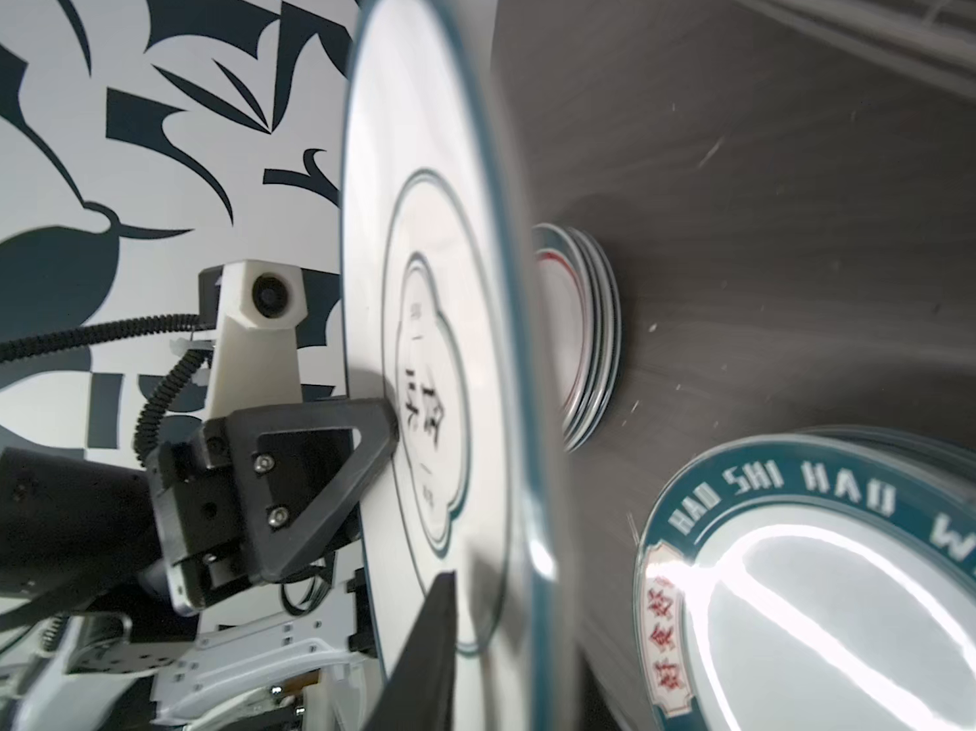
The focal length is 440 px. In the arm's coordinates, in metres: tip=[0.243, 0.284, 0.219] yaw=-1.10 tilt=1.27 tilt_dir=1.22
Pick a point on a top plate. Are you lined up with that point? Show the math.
Top plate: at (444, 349)
Spot straight below the gripper: (896, 549)
Offset right in the image ≈ -0.011 m
Offset up in the image ≈ 0.053 m
Image right, in the arm's axes = (cos(yaw), sin(yaw)) = (cos(-1.10), sin(-1.10)) = (0.454, -0.891)
Image up, in the arm's axes = (-sin(yaw), cos(yaw)) = (0.891, 0.454)
Move = offset right × image right + offset up × image up = -0.011 × (0.454, -0.891) + 0.053 × (0.891, 0.454) = (0.042, 0.034) m
New position = tip + move = (0.243, 0.284) + (0.042, 0.034) = (0.285, 0.318) m
Distance to move = √(0.042² + 0.034²) = 0.054 m
Lined up (within 0.02 m)? 0.054 ≥ 0.02, so no
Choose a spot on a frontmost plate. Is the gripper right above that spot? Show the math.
Frontmost plate: at (838, 601)
Spot straight below the gripper: (896, 549)
Offset right in the image ≈ -0.028 m
Offset up in the image ≈ -0.022 m
Image right, in the arm's axes = (cos(yaw), sin(yaw)) = (cos(-1.10), sin(-1.10)) = (0.454, -0.891)
Image up, in the arm's axes = (-sin(yaw), cos(yaw)) = (0.891, 0.454)
Move = offset right × image right + offset up × image up = -0.028 × (0.454, -0.891) + (-0.022) × (0.891, 0.454) = (-0.032, 0.015) m
New position = tip + move = (0.243, 0.284) + (-0.032, 0.015) = (0.211, 0.299) m
Distance to move = √((-0.032)² + 0.015²) = 0.035 m
Lined up (within 0.02 m)? 0.035 ≥ 0.02, so no
